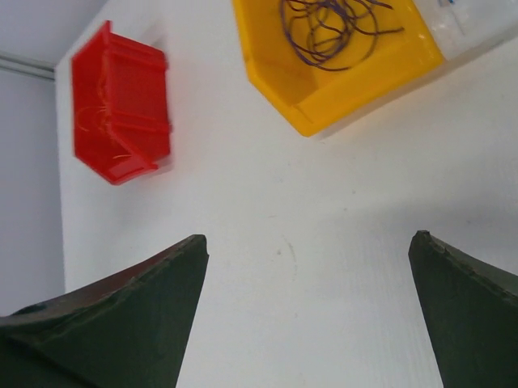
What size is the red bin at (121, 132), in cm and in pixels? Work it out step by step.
Physical span ≈ 18.7 cm
Edge pixels: (118, 35), (123, 182)
Span in pixels = √((123 - 118)² + (182 - 35)²) = 147 px
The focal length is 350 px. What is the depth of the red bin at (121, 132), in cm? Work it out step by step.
Depth = focal length · physical span / span in pixels = 350 · 18.7 / 147 = 44.5 cm
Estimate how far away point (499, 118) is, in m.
0.23
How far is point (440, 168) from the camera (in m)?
0.25
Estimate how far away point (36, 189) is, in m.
0.76
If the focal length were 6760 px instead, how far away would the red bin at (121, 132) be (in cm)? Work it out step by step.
Depth = focal length · physical span / span in pixels = 6760 · 18.7 / 147 = 859.9 cm
